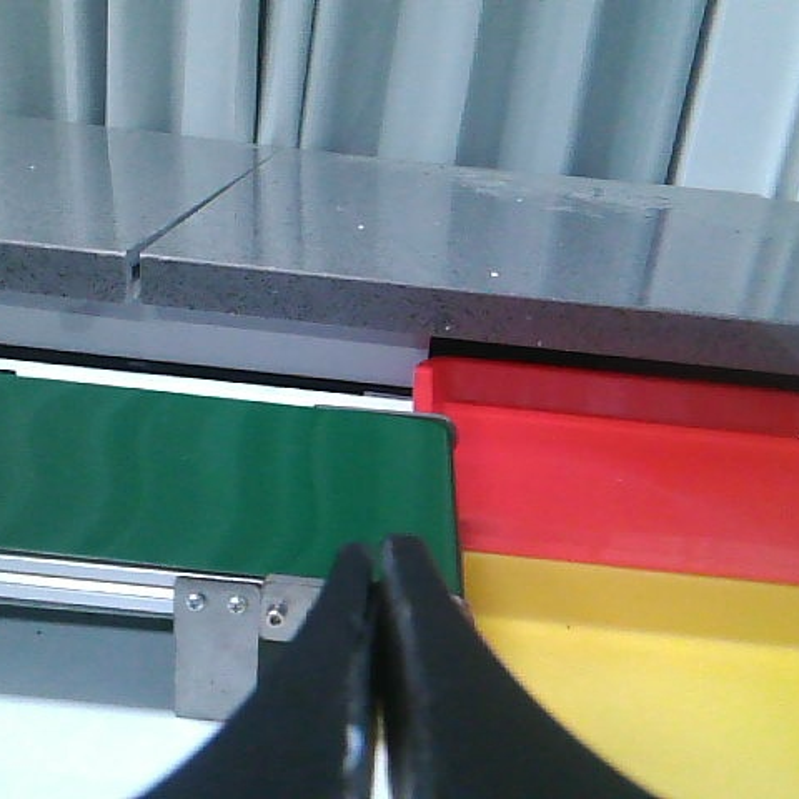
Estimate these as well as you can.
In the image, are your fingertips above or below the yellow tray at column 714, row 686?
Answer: above
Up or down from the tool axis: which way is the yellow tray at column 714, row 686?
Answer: down
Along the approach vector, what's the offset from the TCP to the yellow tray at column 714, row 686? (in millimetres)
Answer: 204
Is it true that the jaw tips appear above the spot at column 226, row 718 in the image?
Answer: yes
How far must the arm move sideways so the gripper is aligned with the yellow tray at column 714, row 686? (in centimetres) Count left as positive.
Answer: -14.9
